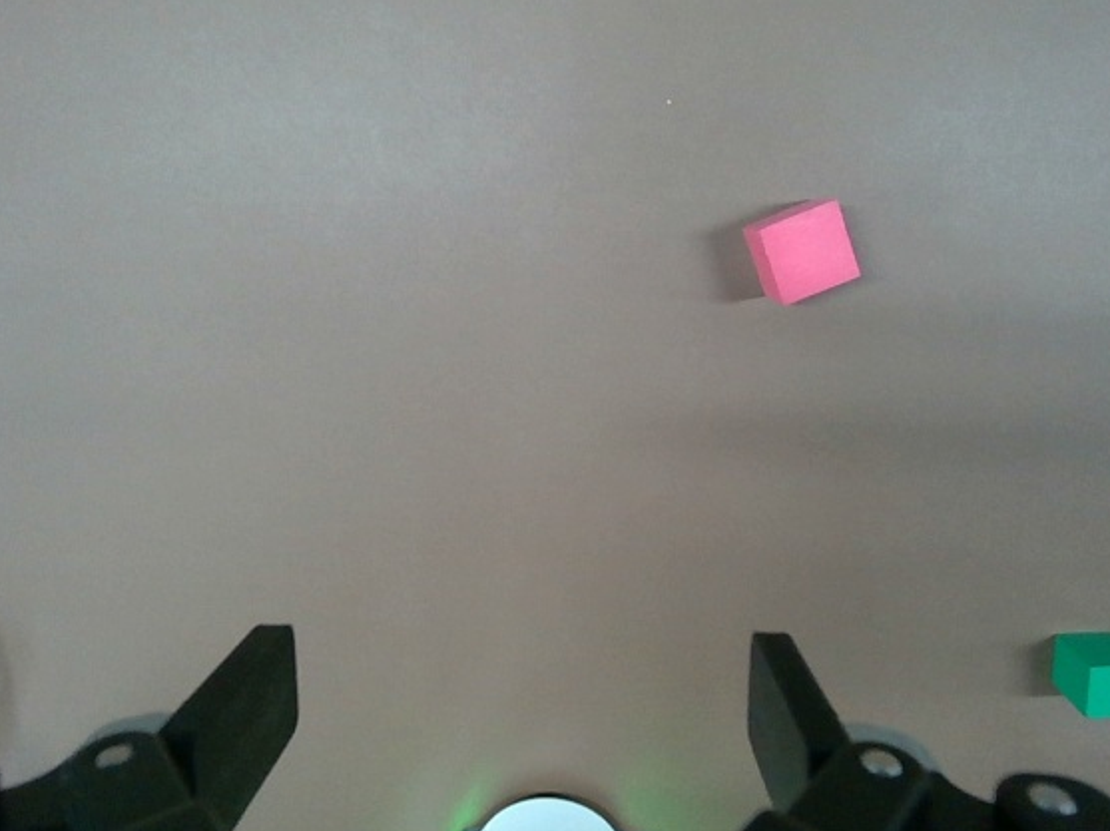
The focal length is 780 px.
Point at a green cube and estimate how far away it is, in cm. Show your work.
Position in the image: (1099, 674)
Edge pixels: (1102, 632), (1102, 718)
Apparent size = 718 - 632 = 86 px
Actual size ≈ 7.2 cm
Distance = focal length * actual size / apparent size = 780 * 7.2 / 86 = 65.3 cm
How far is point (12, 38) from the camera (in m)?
0.597
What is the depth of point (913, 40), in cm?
57.8
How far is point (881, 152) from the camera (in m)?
0.597
